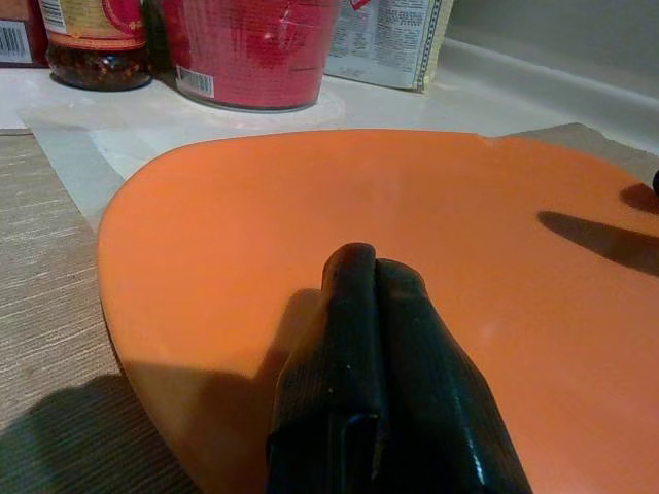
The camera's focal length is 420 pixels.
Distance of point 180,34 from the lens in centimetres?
25.3 cm
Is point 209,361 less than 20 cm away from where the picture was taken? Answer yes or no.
Yes
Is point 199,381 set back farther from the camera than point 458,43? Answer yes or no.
No
